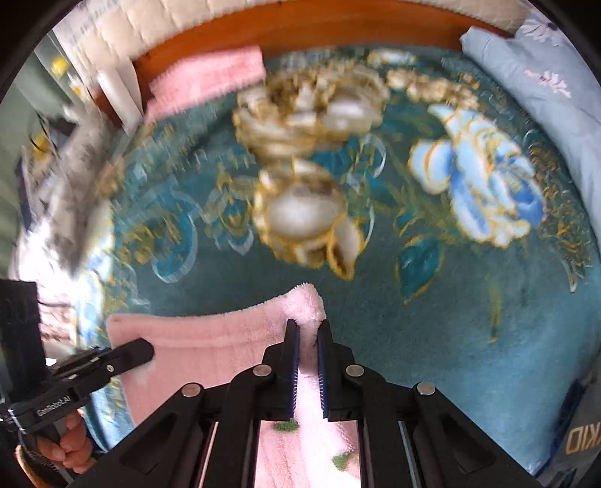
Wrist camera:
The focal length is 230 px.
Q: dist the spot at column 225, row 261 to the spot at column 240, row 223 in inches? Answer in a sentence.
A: The distance of the spot at column 225, row 261 from the spot at column 240, row 223 is about 1.5 inches.
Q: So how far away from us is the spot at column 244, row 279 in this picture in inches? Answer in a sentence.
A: Measured from the camera, the spot at column 244, row 279 is 7.2 inches away.
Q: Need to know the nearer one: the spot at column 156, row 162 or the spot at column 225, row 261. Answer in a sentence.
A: Looking at the spot at column 156, row 162 and the spot at column 225, row 261, the camera sits closer to the spot at column 225, row 261.
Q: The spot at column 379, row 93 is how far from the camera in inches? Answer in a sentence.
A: The spot at column 379, row 93 is at a depth of 9.3 inches.
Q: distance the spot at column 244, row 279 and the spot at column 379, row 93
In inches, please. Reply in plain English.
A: Straight-line distance, the spot at column 244, row 279 to the spot at column 379, row 93: 11.3 inches.
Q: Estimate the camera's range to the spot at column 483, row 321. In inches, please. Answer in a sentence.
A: Along the camera's viewing axis, the spot at column 483, row 321 is 5.6 inches out.
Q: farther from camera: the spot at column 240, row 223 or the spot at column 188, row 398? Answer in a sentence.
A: Out of the spot at column 240, row 223 and the spot at column 188, row 398, the one further from the camera is the spot at column 240, row 223.
